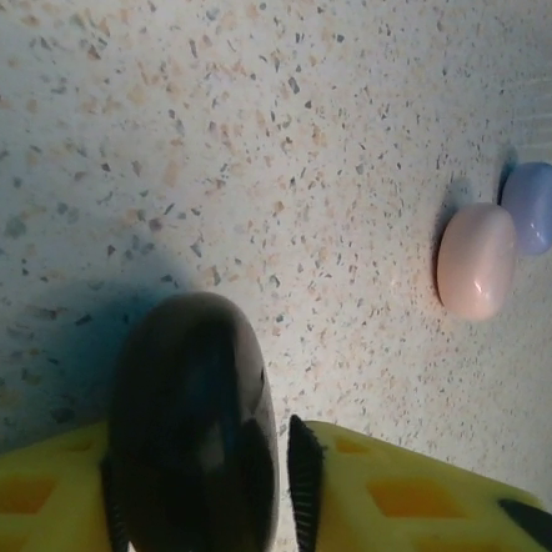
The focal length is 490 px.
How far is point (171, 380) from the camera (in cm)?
6.8
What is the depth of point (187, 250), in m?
0.107
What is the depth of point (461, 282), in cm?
18.9
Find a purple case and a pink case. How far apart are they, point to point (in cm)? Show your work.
Purple case: pixel (535, 207), depth ≈ 23.9 cm
Pink case: pixel (476, 262), depth ≈ 18.6 cm
Difference in the image plane ≈ 6.5 cm
Depth difference = 23.9 - 18.6 = 5.3 cm
Straight-line distance = √(difference in the image plane² + depth difference²) = √(6.5² + 5.3²) = 8.4 cm
